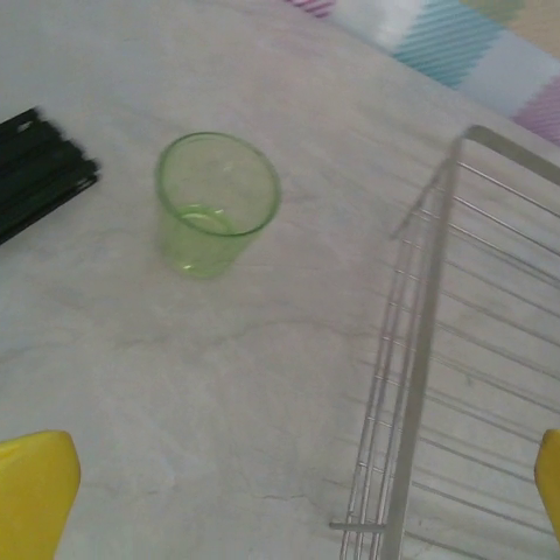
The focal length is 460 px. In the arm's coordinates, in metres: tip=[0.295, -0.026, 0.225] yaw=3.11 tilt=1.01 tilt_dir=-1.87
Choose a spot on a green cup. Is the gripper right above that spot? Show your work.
Green cup: at (217, 201)
Where the gripper would land: (165, 502)
Offset right in the picture ≈ 0.008 m
Offset up in the picture ≈ 0.206 m
Picture right, in the arm's axes = (cos(yaw), sin(yaw)) = (cos(3.11), sin(3.11)) = (-1.000, 0.032)
Picture up, in the arm's axes = (-sin(yaw), cos(yaw)) = (-0.032, -1.000)
Move = offset right × picture right + offset up × picture up = 0.008 × (-1.000, 0.032) + 0.206 × (-0.032, -1.000) = (-0.015, -0.206) m
Goal = tip + move = (0.295, -0.026) + (-0.015, -0.206) = (0.280, -0.232) m
Length of the move = √((-0.015)² + (-0.206)²) = 0.207 m
Lined up (within 0.02 m)? 0.207 ≥ 0.02, so no
